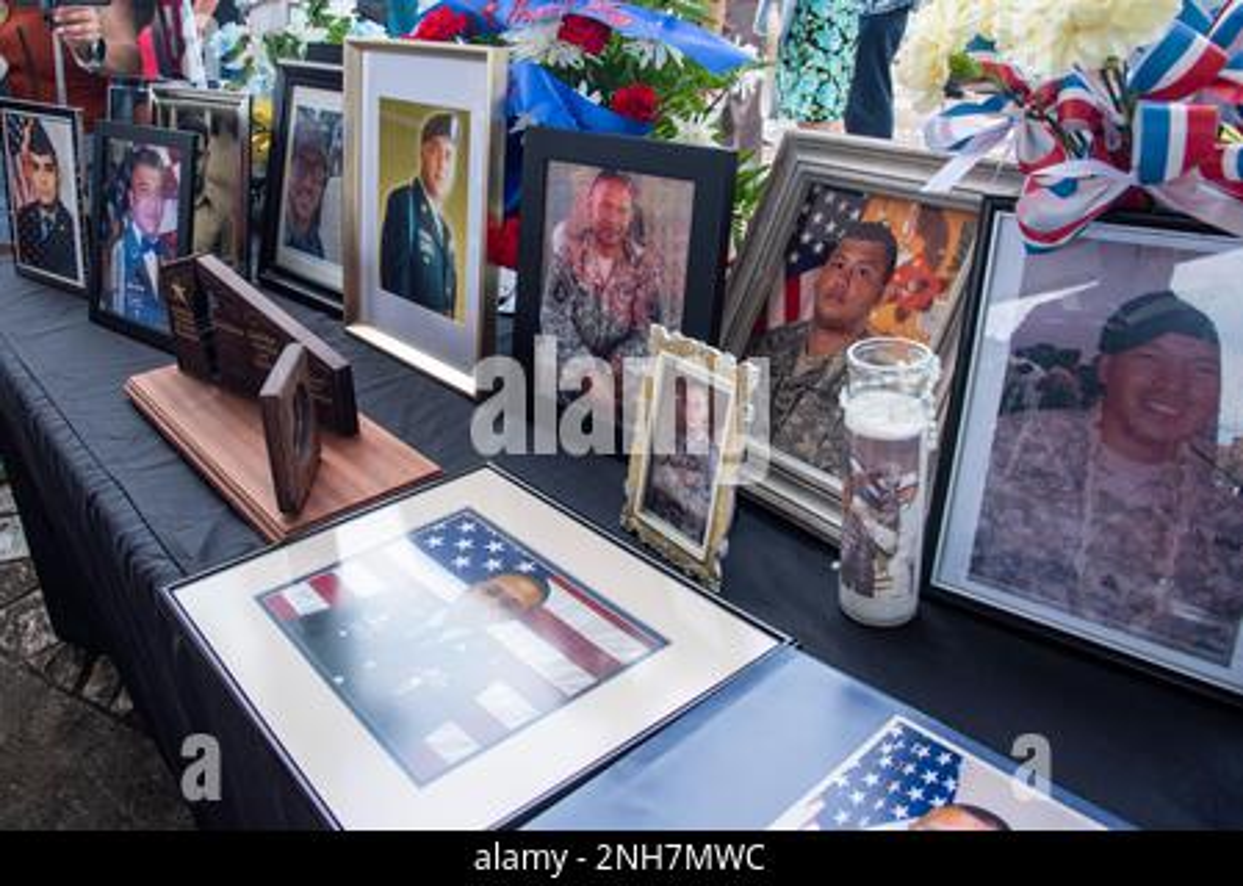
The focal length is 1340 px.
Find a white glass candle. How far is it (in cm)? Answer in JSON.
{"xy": [884, 477], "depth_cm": 90.5}
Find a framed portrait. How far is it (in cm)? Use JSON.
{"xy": [458, 652], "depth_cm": 90.3}
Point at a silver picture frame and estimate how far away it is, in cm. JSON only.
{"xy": [768, 267], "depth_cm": 109.1}
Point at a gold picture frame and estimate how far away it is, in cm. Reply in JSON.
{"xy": [458, 211], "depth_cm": 130.3}
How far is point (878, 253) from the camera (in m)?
1.010
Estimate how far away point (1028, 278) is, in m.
0.895
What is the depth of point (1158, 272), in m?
0.843
